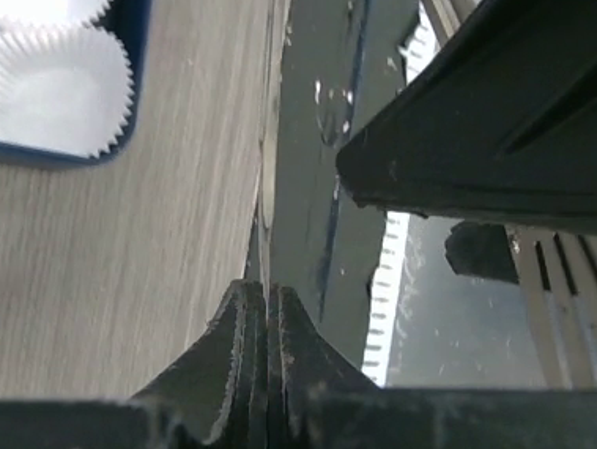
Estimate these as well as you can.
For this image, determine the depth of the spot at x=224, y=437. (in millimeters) approx. 43mm
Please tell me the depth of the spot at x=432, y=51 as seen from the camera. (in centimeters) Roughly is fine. approx. 46cm
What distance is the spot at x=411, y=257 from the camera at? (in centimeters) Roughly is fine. approx. 45cm
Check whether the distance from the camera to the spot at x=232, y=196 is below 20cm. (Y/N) N
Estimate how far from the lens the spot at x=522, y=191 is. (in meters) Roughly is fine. approx. 0.09m
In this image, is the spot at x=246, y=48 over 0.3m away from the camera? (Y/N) Y
